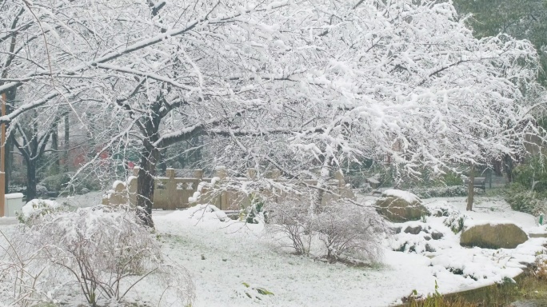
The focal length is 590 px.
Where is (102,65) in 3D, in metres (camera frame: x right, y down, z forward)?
(-1.94, -1.00, 6.75)

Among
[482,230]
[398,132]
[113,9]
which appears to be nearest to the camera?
[398,132]

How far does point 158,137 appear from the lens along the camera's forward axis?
36.2 ft

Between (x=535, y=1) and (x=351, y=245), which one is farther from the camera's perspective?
(x=535, y=1)

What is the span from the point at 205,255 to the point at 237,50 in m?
4.27

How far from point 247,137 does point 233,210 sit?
669cm

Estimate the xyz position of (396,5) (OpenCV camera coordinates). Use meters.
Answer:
(2.40, -2.90, 11.60)

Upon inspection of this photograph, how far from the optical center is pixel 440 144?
8.91 metres

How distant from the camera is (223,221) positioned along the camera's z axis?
13938 mm

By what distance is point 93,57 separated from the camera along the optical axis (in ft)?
23.7

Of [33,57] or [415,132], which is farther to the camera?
[33,57]

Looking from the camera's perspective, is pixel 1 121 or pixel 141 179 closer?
pixel 1 121

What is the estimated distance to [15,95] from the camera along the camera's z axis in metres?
17.8

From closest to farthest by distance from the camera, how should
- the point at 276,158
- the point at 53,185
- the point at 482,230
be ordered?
1. the point at 276,158
2. the point at 482,230
3. the point at 53,185

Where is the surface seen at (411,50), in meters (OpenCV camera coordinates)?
(2.63, -1.96, 11.28)

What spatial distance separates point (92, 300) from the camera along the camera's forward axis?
6.61m

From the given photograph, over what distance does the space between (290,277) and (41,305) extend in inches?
158

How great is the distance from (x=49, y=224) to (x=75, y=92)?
6.82ft

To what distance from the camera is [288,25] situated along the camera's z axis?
29.0 ft

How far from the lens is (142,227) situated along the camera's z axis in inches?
281

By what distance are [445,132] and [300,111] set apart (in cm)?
207

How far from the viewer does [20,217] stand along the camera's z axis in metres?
10.5

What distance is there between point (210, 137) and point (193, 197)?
6.63 meters
